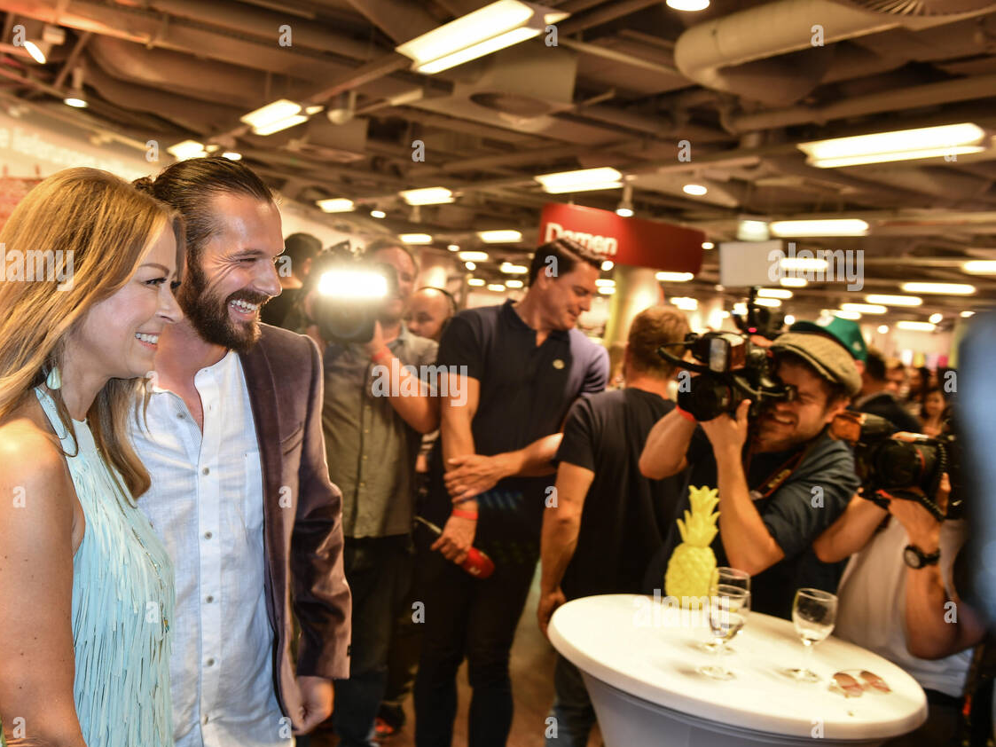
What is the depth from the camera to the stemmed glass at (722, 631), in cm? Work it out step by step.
Edges: (732, 585), (716, 679)
Real span across the view ~ 21.7 cm
Span in the image = sqrt((732 - 716)**2 + (679 - 585)**2) = 95 px
Focal length ~ 760 px
Distance from the camera = focal length * real span / span in the image = 760 * 21.7 / 95 = 173.6 cm
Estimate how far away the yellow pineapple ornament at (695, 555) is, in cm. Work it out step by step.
Edges: (708, 487), (682, 607)
Real span across the view ~ 32.9 cm
Span in the image = sqrt((708 - 682)**2 + (607 - 487)**2) = 123 px
Distance from the camera = focal length * real span / span in the image = 760 * 32.9 / 123 = 203.3 cm
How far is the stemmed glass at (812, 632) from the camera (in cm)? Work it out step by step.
Edges: (818, 589), (803, 680)
Real span across the view ~ 20.9 cm
Span in the image = sqrt((818 - 803)**2 + (680 - 589)**2) = 92 px
Distance from the camera = focal length * real span / span in the image = 760 * 20.9 / 92 = 172.7 cm
